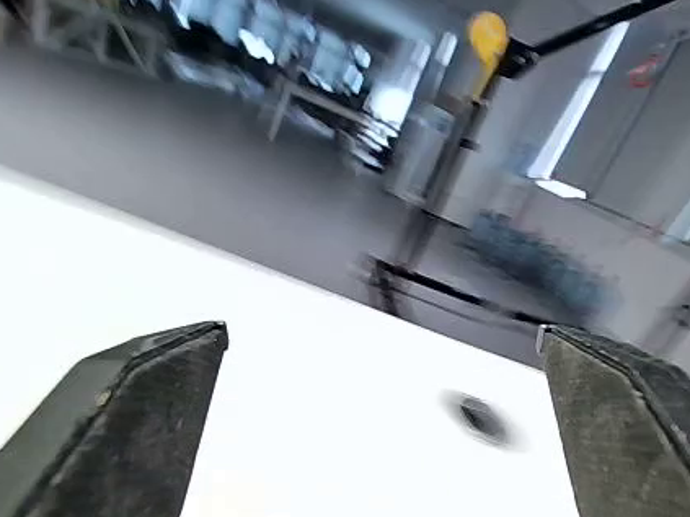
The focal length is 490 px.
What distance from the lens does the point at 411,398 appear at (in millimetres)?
333

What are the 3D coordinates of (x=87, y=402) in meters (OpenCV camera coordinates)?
(-0.032, 0.018, 0.064)

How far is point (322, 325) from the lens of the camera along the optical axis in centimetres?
38.6

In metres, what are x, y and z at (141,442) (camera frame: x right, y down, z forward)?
(-0.028, 0.025, 0.069)

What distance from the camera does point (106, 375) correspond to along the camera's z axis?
0.224ft

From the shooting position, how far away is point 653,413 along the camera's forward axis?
58mm

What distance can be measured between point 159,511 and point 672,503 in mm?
69

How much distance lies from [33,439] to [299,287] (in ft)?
1.25

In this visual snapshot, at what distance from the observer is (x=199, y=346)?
0.09 m

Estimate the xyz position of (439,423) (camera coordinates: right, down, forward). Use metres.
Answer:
(0.063, 0.110, 0.316)

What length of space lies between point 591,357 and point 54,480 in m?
0.07

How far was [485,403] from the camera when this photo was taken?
14.28 inches

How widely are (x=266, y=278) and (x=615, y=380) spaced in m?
0.38

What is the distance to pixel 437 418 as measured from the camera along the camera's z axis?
1.059 feet

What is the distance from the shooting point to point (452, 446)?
0.976 ft

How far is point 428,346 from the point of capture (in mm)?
423
